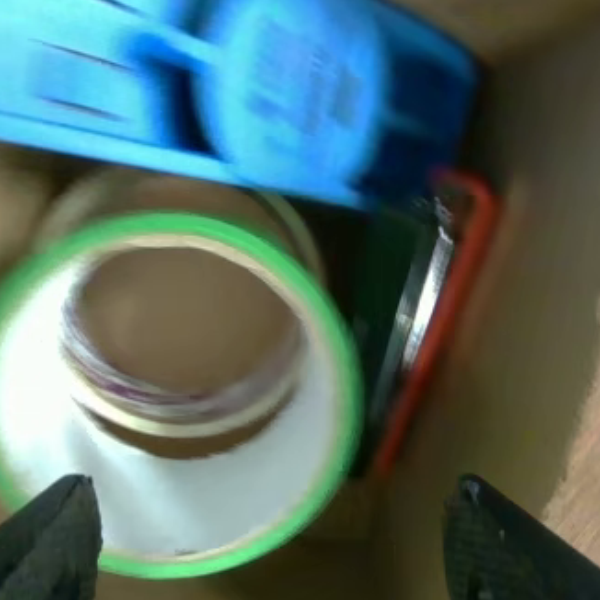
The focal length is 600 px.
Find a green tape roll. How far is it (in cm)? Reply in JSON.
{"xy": [201, 512], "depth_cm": 16.3}
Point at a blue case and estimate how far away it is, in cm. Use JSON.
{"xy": [230, 70], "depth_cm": 12.7}
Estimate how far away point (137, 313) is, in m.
0.206
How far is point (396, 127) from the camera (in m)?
0.158
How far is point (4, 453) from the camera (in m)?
0.142
